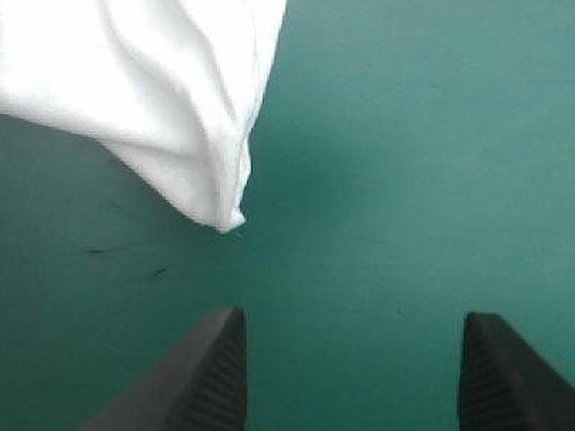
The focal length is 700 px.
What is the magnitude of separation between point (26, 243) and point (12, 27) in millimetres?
62

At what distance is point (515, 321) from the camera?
0.233 meters

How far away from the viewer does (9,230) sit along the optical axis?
21.5cm

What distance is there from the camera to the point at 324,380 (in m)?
0.232

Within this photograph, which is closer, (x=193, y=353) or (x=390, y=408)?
(x=193, y=353)

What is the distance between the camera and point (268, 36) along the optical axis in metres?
0.203

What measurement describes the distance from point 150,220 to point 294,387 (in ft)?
0.233

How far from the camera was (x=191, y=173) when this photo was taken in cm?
19.9

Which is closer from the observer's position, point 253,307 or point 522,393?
point 522,393

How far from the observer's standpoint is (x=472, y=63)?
8.43 inches

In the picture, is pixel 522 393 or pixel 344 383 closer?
pixel 522 393

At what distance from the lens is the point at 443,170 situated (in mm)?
220

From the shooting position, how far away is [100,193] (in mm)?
215

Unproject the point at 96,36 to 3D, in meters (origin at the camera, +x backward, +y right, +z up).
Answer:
(-0.196, -0.052, 0.049)

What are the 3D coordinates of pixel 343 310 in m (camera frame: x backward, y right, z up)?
(-0.228, 0.018, -0.030)

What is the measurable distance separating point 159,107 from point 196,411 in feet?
0.392

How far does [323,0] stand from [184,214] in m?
0.075

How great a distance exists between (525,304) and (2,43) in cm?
17.7

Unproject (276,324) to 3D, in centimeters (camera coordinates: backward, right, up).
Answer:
(-22.7, -0.3, -3.5)

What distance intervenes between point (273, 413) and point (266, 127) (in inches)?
3.64

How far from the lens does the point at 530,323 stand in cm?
23.3
